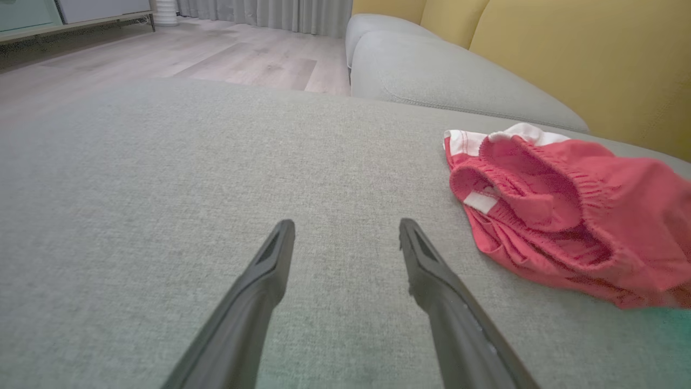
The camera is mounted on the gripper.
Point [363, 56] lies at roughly 1067 millimeters from the camera.
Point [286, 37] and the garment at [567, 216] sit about 3305 millimeters from each other.
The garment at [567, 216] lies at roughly 160 millimeters from the camera.
